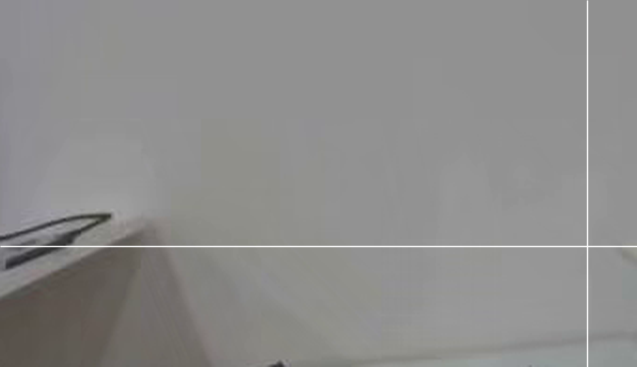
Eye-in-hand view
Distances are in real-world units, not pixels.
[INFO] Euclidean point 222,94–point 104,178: 16.9 centimeters.
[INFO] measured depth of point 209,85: 70.1 centimeters.
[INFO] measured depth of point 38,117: 74.1 centimeters.
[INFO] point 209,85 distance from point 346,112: 15.4 centimeters.
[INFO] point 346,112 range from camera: 67.6 centimeters.
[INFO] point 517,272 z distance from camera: 65.7 centimeters.
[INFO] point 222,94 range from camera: 69.9 centimeters.
